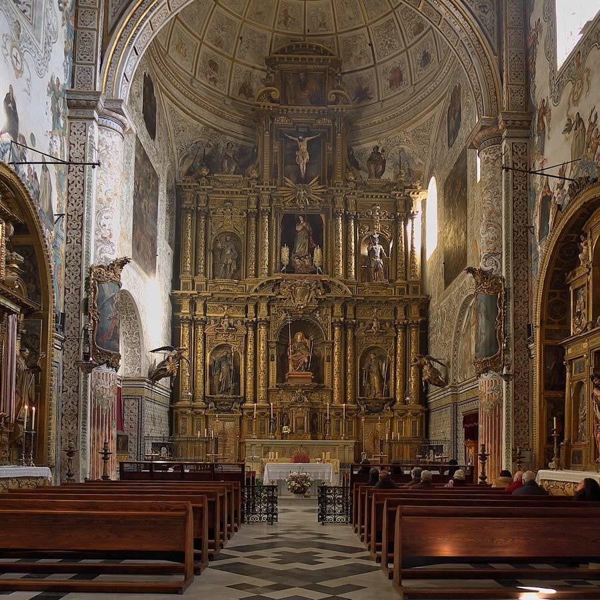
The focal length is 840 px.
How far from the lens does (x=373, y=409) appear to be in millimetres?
30250

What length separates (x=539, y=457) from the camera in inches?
666

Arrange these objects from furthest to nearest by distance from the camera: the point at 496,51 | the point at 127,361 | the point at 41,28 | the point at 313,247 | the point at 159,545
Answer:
1. the point at 313,247
2. the point at 127,361
3. the point at 496,51
4. the point at 41,28
5. the point at 159,545

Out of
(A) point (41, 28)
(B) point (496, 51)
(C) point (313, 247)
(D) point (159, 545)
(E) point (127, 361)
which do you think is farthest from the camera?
(C) point (313, 247)

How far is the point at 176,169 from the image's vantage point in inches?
1248

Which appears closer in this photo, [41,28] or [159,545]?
[159,545]

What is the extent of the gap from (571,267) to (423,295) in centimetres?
1437

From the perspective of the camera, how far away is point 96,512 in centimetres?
843

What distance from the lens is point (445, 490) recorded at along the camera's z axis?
1256 cm

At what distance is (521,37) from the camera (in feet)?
63.8

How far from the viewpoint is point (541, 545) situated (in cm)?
833

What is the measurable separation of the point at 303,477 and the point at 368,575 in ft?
35.2

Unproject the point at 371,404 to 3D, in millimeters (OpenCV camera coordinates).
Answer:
(2587, 3766, 30328)

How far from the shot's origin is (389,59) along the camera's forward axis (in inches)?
1217

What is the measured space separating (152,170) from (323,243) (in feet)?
23.9

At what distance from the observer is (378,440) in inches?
1178

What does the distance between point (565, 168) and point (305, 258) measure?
1606 centimetres

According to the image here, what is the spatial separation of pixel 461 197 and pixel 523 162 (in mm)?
6922

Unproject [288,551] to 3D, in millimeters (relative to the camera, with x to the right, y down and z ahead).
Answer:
(-163, 3498, 11711)

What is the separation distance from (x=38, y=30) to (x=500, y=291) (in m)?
10.9

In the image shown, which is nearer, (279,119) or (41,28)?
(41,28)

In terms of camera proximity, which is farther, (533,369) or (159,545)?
(533,369)

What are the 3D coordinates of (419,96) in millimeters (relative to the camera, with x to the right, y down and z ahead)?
(4300, -7359, 30359)
